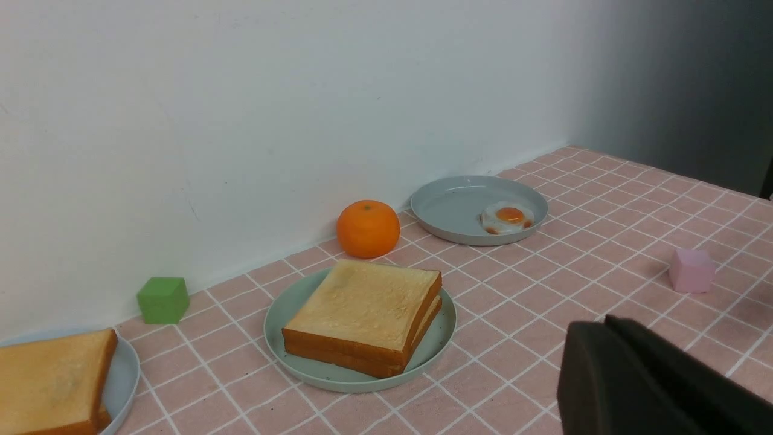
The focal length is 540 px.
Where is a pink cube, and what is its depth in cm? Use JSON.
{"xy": [691, 272], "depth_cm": 57.9}
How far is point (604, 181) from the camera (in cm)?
84.9
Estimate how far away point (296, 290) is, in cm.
58.6
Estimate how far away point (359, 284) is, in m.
0.536
